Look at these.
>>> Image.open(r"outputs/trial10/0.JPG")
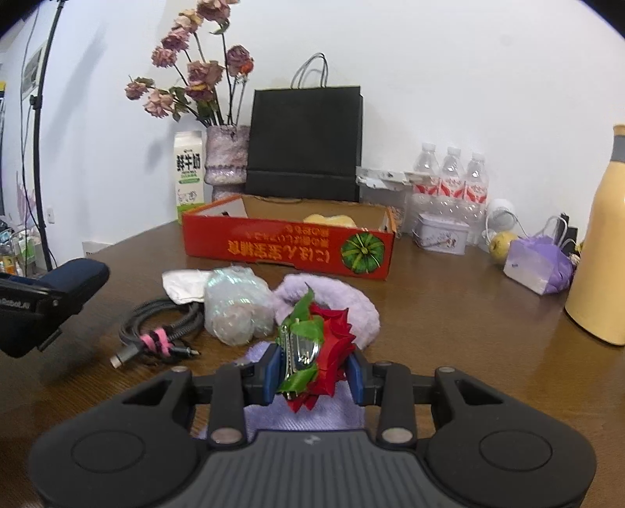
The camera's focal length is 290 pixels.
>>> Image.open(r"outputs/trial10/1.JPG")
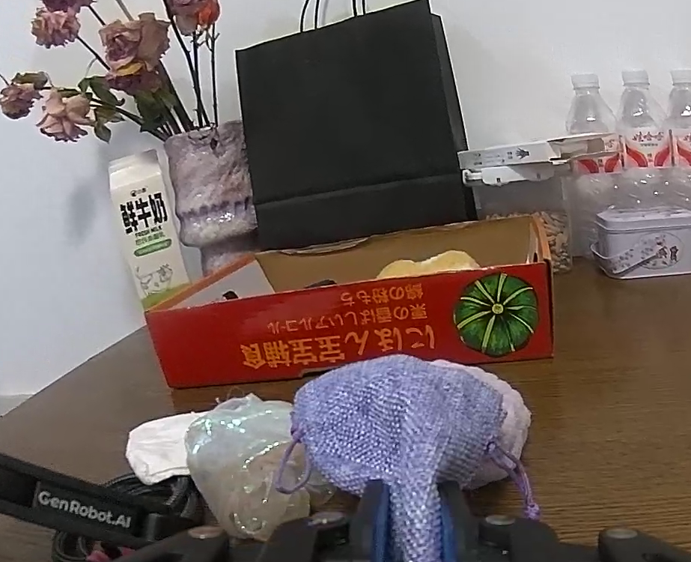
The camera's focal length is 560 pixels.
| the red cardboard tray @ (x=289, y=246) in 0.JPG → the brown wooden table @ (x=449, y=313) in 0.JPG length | 23.0cm. |
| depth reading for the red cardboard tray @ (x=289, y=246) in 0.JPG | 40.3cm. |
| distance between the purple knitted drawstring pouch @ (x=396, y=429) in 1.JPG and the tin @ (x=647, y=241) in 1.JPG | 46.7cm. |
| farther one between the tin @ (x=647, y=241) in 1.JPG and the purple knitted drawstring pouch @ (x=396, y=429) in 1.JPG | The tin. |
